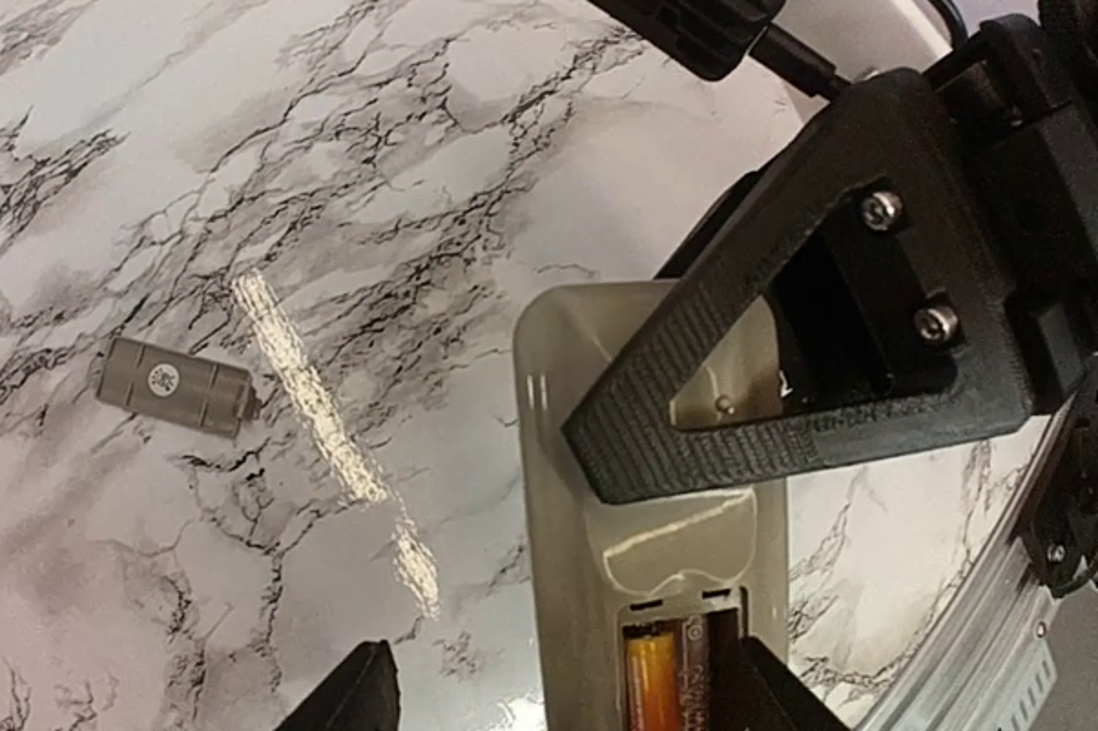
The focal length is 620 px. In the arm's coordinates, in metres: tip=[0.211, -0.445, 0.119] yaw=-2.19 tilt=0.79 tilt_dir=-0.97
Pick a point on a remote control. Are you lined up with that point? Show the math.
Remote control: pixel (604, 556)
Going straight down, the gripper lands at: (549, 667)
Error right in the picture ~ 0.008 m
Error up in the picture ~ 0.020 m
Picture right, in the arm's axes = (cos(yaw), sin(yaw)) = (cos(-2.19), sin(-2.19)) = (-0.580, -0.814)
Picture up, in the arm's axes = (-sin(yaw), cos(yaw)) = (0.814, -0.580)
Move = error right * picture right + error up * picture up = 0.008 * (-0.580, -0.814) + 0.020 * (0.814, -0.580) = (0.012, -0.018) m
Goal = tip + move = (0.211, -0.445) + (0.012, -0.018) = (0.223, -0.463) m
Length of the move = sqrt(0.012**2 + (-0.018)**2) = 0.022 m
Lined up (within 0.02 m)? 0.022 >= 0.02, so no
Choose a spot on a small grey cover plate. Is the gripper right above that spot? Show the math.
Small grey cover plate: pixel (177, 385)
Going straight down, the gripper lands at: (549, 667)
Error right in the picture ~ -0.097 m
Error up in the picture ~ 0.069 m
Picture right, in the arm's axes = (cos(yaw), sin(yaw)) = (cos(-2.19), sin(-2.19)) = (-0.580, -0.814)
Picture up, in the arm's axes = (-sin(yaw), cos(yaw)) = (0.814, -0.580)
Move = error right * picture right + error up * picture up = -0.097 * (-0.580, -0.814) + 0.069 * (0.814, -0.580) = (0.112, 0.039) m
Goal = tip + move = (0.211, -0.445) + (0.112, 0.039) = (0.323, -0.406) m
Length of the move = sqrt(0.112**2 + 0.039**2) = 0.119 m
Lined up (within 0.02 m)? 0.119 >= 0.02, so no
